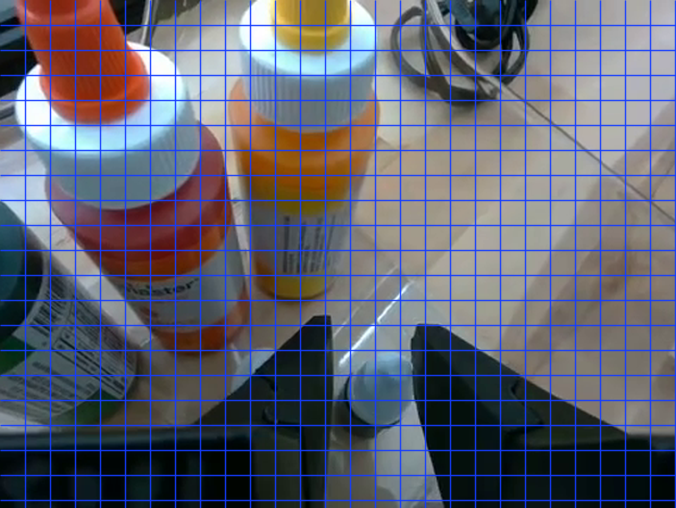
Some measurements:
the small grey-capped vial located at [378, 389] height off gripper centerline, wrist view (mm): down 18
